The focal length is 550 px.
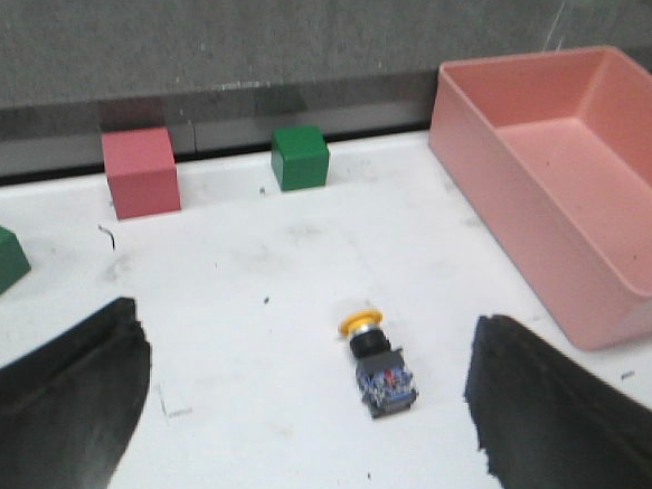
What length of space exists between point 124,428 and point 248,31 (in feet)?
1.821

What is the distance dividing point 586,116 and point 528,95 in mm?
103

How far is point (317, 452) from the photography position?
403 mm

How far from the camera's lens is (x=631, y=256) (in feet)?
1.810

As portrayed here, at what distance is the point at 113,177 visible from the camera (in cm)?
47.6

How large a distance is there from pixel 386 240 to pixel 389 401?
0.586 ft

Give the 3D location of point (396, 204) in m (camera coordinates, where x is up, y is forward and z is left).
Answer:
(0.042, 0.571, -0.074)

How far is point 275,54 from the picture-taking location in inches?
22.29

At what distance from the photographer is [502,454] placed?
99 millimetres

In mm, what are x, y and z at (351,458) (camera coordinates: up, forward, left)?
(-153, 403, -18)

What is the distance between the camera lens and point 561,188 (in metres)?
0.609

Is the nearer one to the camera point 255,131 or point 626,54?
point 255,131

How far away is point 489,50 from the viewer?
2.038 ft

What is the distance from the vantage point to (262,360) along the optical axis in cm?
44.4

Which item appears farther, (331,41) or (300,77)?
(331,41)

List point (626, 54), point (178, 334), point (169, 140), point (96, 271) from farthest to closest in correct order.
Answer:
1. point (626, 54)
2. point (169, 140)
3. point (96, 271)
4. point (178, 334)

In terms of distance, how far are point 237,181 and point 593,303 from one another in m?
0.348

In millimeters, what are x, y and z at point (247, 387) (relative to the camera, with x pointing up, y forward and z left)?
(-110, 428, 60)

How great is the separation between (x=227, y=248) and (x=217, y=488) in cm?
20.8

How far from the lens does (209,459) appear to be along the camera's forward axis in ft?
1.284

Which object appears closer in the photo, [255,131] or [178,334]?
[178,334]

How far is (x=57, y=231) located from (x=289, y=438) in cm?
28.4

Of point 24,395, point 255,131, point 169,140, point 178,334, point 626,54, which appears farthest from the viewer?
point 626,54
